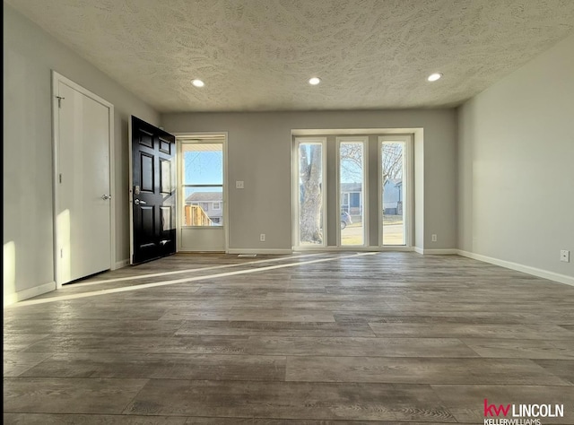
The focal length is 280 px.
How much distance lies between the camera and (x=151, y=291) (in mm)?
2557

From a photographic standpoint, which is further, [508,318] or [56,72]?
[56,72]

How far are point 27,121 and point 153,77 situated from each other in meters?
1.52

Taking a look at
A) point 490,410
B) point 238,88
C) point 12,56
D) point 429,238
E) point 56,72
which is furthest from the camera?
point 429,238

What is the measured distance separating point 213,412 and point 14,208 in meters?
2.44

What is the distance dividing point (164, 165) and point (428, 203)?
14.4ft

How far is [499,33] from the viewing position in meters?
2.65

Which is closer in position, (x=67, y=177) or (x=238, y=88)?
(x=67, y=177)

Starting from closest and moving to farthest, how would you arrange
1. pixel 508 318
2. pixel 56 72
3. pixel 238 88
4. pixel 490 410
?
pixel 490 410 → pixel 508 318 → pixel 56 72 → pixel 238 88

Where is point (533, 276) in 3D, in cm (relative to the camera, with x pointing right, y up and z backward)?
(270, -70, -305)

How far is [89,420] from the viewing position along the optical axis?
102cm

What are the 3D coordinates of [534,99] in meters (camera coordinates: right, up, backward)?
(2.78, 1.27, -3.13)

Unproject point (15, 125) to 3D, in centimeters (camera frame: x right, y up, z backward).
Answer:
(-226, 73, -232)

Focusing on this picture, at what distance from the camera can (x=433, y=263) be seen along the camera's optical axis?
12.7 feet

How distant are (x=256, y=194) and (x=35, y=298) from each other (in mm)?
3076

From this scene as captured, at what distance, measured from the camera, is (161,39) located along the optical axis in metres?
2.71

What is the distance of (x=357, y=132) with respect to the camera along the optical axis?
4.90 m

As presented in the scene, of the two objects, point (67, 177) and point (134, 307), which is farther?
point (67, 177)

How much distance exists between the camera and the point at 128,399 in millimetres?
1119

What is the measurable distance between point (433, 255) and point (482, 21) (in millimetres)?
3180

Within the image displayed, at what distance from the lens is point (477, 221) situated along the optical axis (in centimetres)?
411

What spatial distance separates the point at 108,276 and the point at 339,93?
12.5 feet

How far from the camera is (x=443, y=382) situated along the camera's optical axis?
1215 mm
